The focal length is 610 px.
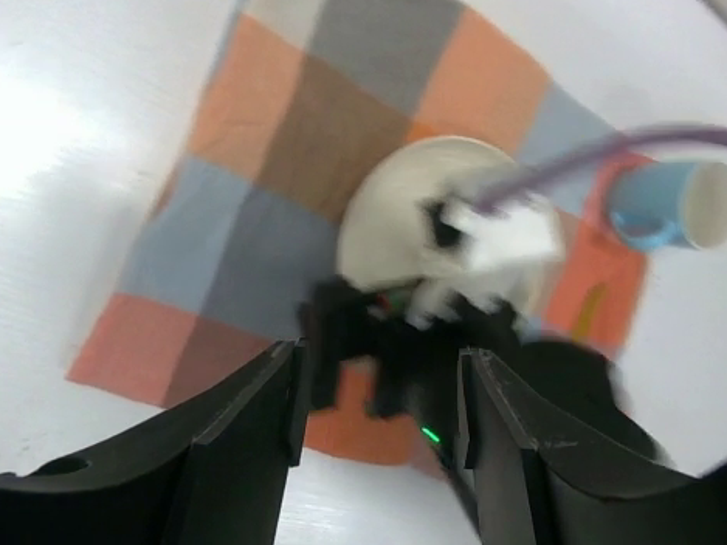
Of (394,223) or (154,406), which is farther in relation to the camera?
(394,223)

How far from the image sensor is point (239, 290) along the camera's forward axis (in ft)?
1.496

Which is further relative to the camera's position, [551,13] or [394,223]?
[551,13]

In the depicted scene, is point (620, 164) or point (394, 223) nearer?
point (394, 223)

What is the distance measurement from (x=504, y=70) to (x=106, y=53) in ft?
1.026

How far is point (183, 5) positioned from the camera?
419 millimetres

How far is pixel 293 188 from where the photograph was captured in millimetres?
464

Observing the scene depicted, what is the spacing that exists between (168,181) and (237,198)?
0.158 ft

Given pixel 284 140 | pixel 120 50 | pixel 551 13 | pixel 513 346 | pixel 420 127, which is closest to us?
pixel 513 346

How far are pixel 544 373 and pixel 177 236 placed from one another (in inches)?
11.56

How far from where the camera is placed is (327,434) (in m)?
0.501

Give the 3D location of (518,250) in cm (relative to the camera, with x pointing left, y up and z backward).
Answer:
(-7.3, 1.0, -28.1)

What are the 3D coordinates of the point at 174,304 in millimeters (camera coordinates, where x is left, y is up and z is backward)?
(132, -23, -436)

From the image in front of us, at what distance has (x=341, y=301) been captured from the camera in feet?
0.989

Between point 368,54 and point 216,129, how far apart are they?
0.431 feet

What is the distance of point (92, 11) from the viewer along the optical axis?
0.397 meters

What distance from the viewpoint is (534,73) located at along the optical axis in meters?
0.541

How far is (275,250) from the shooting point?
465 millimetres

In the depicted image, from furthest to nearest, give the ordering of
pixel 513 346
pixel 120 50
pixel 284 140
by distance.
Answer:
pixel 284 140 → pixel 120 50 → pixel 513 346

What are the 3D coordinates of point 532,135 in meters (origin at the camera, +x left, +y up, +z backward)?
(-0.154, 0.125, -0.548)

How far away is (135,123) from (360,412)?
0.279 m

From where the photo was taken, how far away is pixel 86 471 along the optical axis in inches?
2.88

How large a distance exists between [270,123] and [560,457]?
40.4cm
